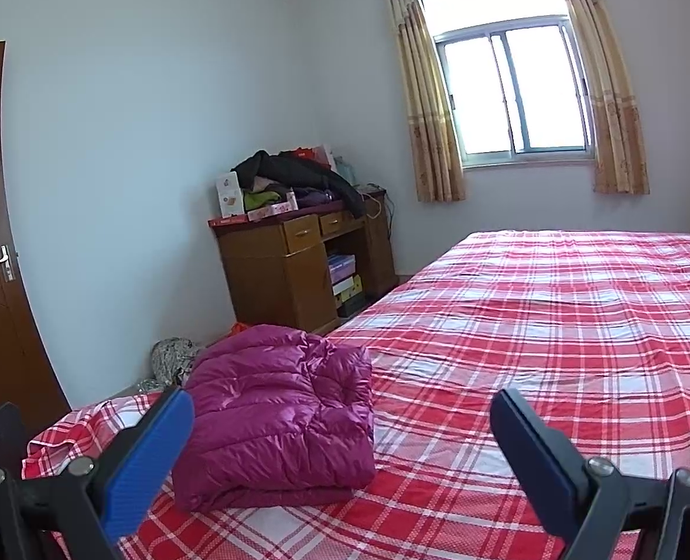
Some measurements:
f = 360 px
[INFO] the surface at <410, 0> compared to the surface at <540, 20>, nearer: the surface at <540, 20>
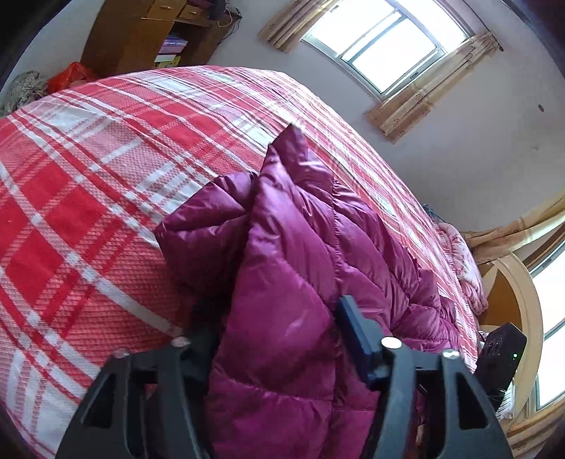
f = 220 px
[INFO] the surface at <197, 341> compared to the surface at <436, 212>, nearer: the surface at <197, 341>
